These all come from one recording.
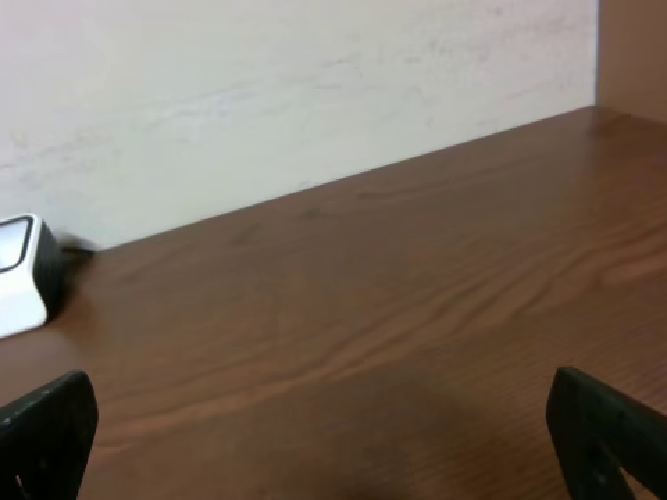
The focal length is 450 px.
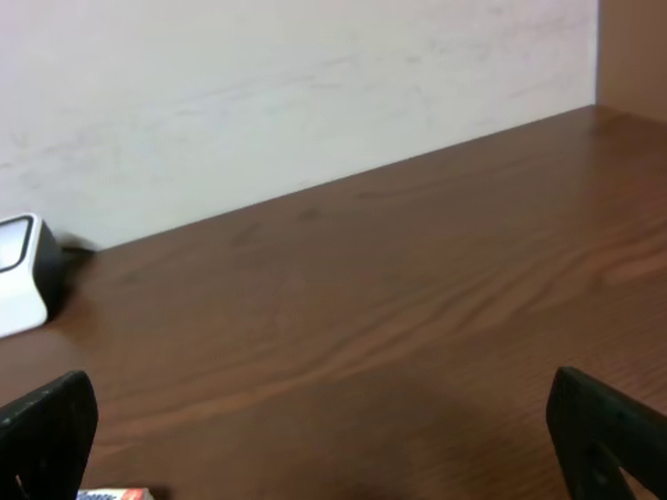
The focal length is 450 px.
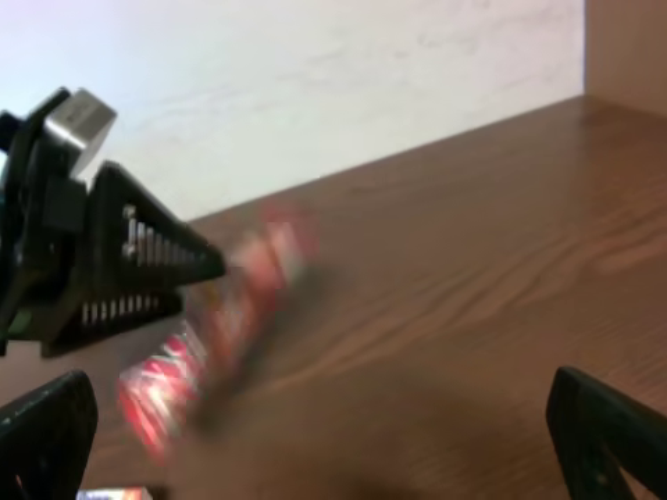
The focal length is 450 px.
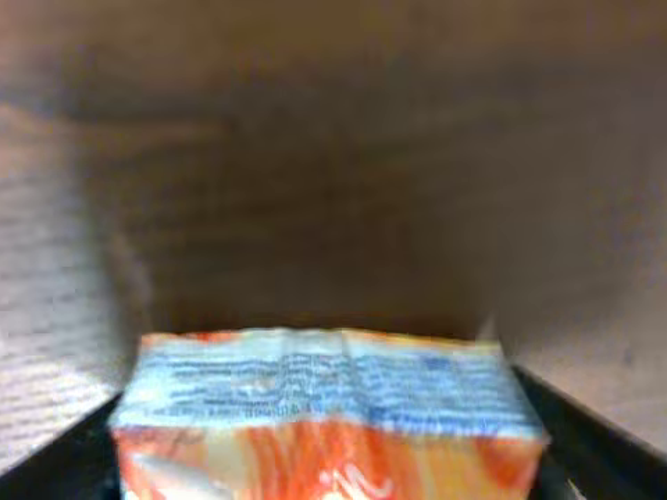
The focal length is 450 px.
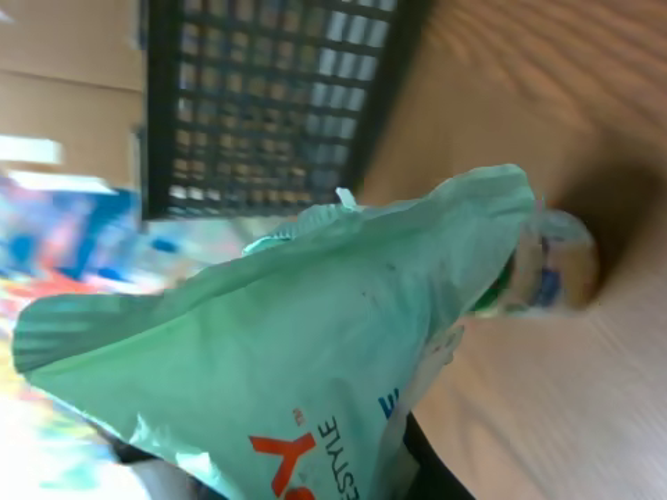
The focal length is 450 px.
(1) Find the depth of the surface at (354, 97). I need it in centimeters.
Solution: approx. 48.2 cm
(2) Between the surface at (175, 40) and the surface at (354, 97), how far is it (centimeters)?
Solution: approx. 18.8 cm
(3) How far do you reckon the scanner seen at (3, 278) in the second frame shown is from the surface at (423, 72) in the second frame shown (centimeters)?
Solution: approx. 52.7 cm
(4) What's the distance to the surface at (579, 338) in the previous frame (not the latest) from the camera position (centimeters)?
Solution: approx. 10.3 cm
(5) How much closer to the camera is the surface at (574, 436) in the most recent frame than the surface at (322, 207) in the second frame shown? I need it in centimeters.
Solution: 29.2 cm
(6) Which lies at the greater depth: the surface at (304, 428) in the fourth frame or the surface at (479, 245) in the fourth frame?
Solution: the surface at (479, 245) in the fourth frame
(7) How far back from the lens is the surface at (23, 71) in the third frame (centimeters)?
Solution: approx. 46.7 cm
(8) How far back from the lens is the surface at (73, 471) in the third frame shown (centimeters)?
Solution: approx. 8.5 cm
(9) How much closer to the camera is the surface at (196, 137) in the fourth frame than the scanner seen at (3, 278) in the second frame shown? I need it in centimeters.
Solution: 35.0 cm
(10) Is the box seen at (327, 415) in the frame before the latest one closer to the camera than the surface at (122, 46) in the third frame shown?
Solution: yes
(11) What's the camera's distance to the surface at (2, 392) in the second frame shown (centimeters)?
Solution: approx. 37.7 cm
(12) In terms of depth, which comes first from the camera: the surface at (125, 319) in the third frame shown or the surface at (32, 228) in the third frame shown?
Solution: the surface at (32, 228) in the third frame shown
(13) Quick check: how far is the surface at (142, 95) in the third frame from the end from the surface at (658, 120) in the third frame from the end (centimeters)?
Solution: approx. 60.1 cm
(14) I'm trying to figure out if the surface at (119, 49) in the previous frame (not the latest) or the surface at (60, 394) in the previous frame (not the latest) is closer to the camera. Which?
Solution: the surface at (119, 49) in the previous frame (not the latest)
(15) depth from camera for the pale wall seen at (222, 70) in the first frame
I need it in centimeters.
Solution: approx. 51.7 cm
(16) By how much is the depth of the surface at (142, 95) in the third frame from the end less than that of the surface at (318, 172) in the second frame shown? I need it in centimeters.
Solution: 9.5 cm
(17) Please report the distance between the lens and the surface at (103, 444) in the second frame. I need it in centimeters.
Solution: approx. 30.5 cm
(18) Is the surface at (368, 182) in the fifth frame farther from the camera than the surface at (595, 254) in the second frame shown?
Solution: yes
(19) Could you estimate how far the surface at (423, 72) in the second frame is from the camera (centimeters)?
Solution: approx. 57.5 cm
